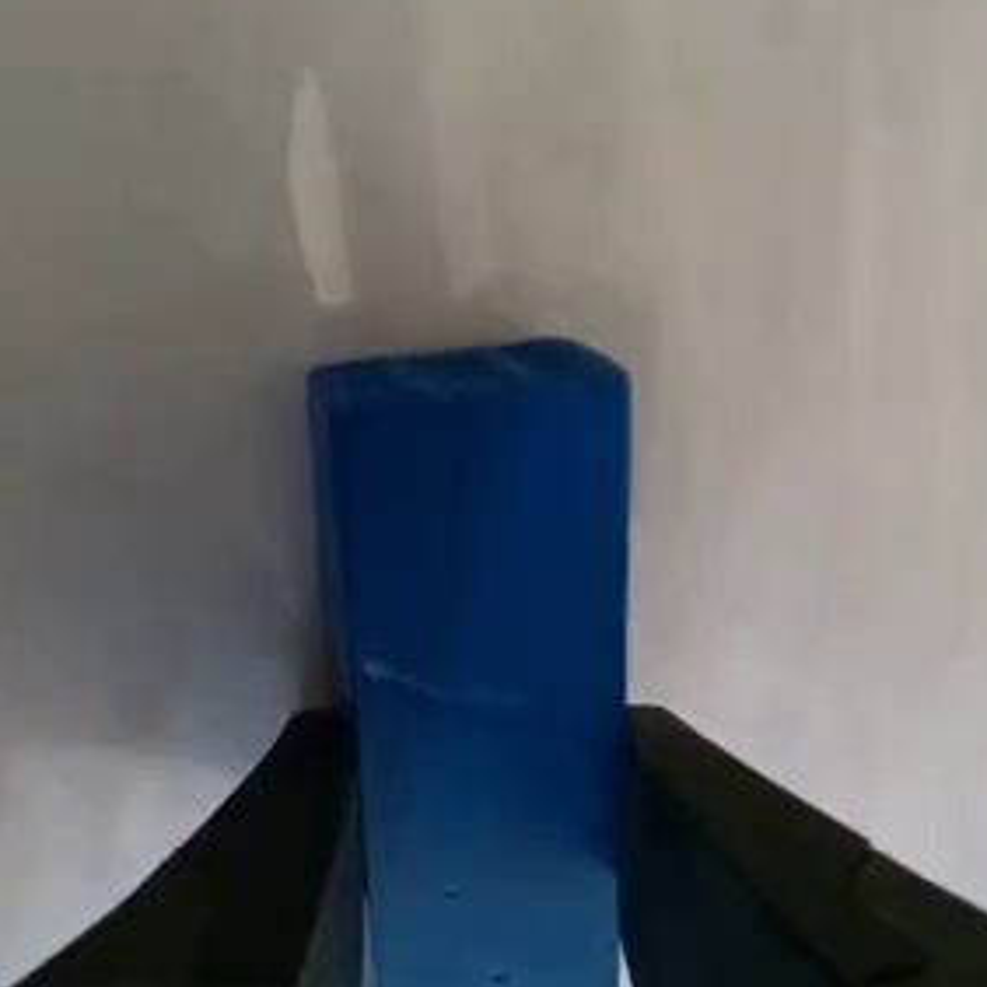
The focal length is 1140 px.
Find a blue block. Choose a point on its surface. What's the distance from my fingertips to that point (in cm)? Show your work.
Where the fingertips would meet: pixel (470, 781), depth ≈ 10.9 cm
Blue block: pixel (474, 442), depth ≈ 9.0 cm
Ahead = object depth - fingertip depth = 9.0 - 10.9 = -1.9 cm
Right of the fingertips ≈ -0.1 cm
Down from the fingertips ≈ -3.0 cm
Total distance = √(ahead² + right² + down²) = √((-1.9)² + (-0.1)² + (-3.0)²) = 3.6 cm
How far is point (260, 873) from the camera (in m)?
0.072
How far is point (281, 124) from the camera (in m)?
0.094
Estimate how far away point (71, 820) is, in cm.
11.2
